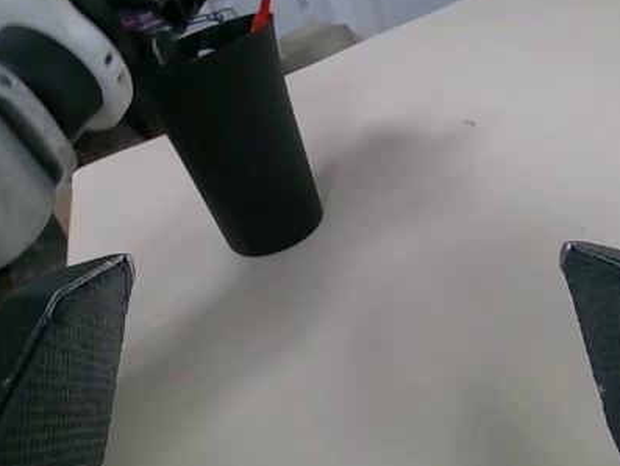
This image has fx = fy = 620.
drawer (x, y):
not in view
the cup range from camera:
0.308 m
